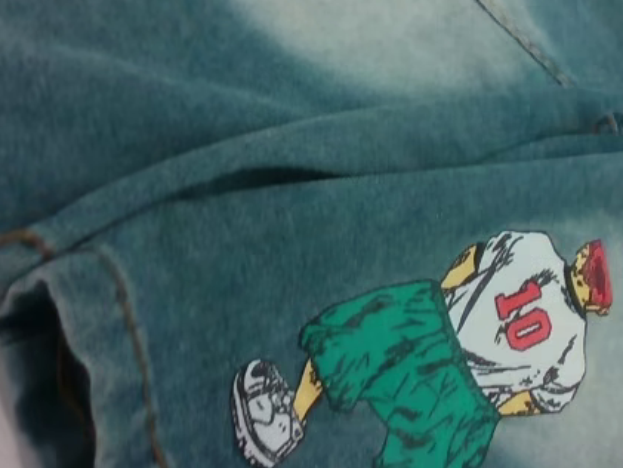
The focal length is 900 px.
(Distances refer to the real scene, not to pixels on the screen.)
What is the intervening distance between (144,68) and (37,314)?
0.304ft

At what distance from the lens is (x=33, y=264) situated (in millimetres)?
194

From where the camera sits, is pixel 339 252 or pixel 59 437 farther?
pixel 339 252

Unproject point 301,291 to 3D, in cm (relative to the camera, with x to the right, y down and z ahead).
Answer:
(-0.3, 1.5, 23.4)

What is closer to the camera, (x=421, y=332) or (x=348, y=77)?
(x=421, y=332)

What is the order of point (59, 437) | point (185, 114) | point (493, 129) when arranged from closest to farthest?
point (59, 437) → point (185, 114) → point (493, 129)

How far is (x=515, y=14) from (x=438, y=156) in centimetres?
13.5

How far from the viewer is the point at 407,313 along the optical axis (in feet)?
0.835

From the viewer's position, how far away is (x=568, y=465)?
267 millimetres

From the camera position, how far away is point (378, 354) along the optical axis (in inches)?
9.54

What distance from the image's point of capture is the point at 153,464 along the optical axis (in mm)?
196

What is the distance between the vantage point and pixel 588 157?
1.006ft

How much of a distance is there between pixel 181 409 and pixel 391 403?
0.063 metres

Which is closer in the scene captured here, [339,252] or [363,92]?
[339,252]

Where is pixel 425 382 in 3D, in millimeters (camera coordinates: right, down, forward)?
(32, 42, 251)

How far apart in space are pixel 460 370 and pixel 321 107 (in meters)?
0.096

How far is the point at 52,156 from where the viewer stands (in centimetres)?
23.0

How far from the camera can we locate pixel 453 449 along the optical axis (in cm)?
24.6

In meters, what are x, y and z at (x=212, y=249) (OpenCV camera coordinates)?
(-0.024, 0.004, 0.220)

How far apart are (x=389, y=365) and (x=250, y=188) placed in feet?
0.199

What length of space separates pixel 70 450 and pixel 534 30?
0.280 meters

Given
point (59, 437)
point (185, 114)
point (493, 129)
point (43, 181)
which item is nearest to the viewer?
point (59, 437)

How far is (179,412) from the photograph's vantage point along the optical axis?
0.203m
